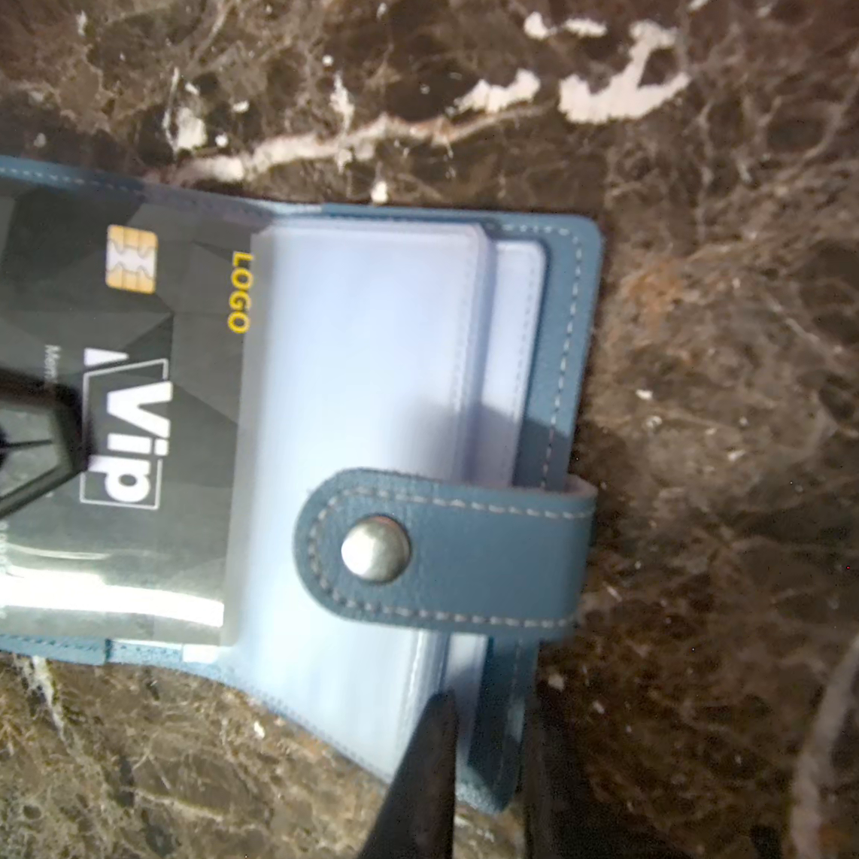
> Which way — right or left — should the gripper move to back off from the wallet?
Right.
> The wallet: which way does the black VIP credit card have to move to get there, right or left?
Right.
> If we drive the gripper forward 7 cm, do the fingertips stop short of the point where they'd be even with the black VIP credit card? Write 1 for yes and 0 for no.
0
> To steer the gripper away from the wallet, which vertical direction in the image is correct?
Down.
